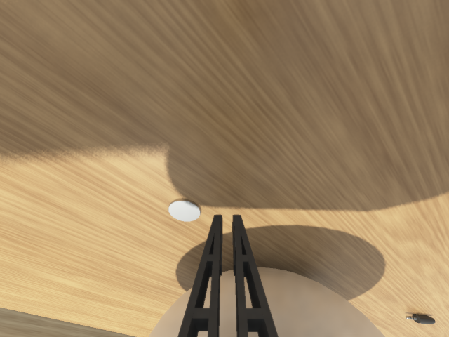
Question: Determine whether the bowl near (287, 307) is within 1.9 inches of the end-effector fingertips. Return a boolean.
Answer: false

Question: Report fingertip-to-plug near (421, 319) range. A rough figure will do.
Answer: 12 inches

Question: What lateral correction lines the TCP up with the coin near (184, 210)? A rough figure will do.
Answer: left: 1 inch

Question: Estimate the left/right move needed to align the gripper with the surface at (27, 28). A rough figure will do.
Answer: left: 3 inches

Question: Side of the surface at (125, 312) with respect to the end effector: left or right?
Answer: left

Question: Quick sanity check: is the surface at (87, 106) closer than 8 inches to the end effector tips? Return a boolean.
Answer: true

